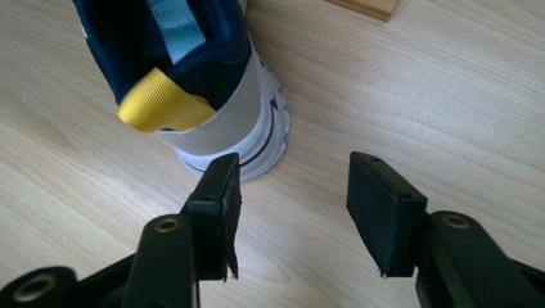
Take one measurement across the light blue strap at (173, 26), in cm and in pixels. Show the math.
Physical span ≈ 1.9 cm
Edges: (161, 32), (194, 18)
Span in the image = √((194 − 161)² + (32 − 18)²) = 36 px
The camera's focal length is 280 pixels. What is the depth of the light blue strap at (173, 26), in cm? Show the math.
Depth = focal length × physical span / span in the image = 280 × 1.9 / 36 = 14.8 cm
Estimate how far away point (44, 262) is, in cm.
20.5
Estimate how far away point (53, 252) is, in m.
0.206
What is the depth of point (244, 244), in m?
0.184
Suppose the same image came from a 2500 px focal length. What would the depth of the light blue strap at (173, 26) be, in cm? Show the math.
Depth = focal length × physical span / span in the image = 2500 × 1.9 / 36 = 131.9 cm
